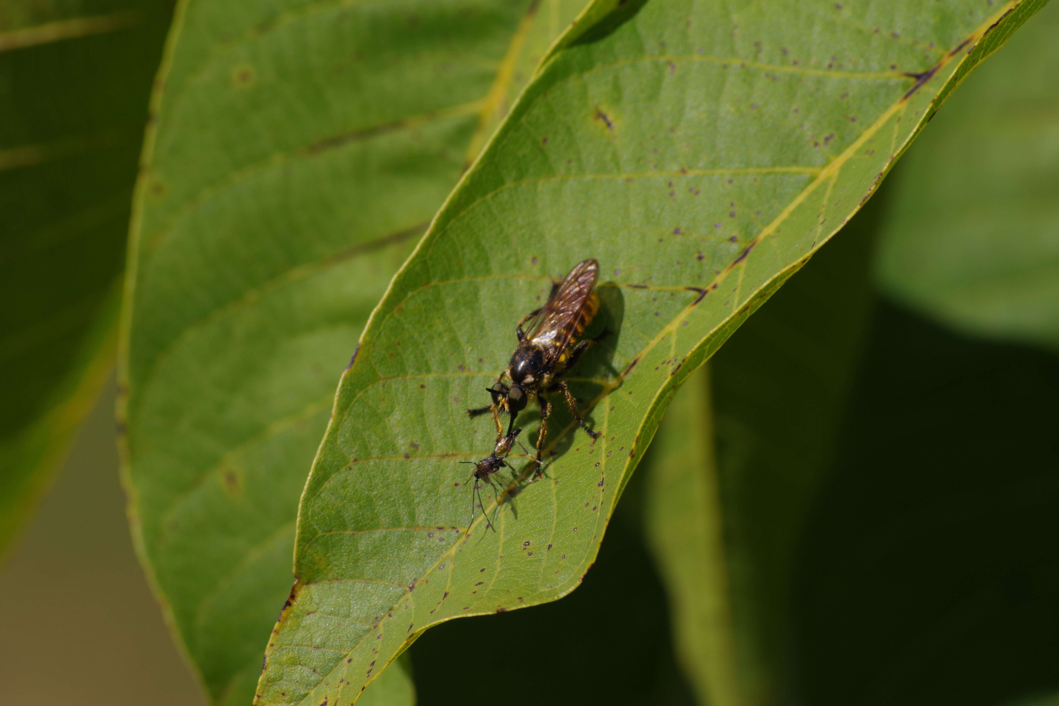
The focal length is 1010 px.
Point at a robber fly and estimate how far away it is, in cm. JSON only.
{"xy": [547, 353], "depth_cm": 9.5}
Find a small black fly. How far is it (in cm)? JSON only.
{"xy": [490, 471], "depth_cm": 7.7}
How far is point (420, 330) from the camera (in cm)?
7.1
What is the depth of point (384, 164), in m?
0.086
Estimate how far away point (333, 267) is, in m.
0.087
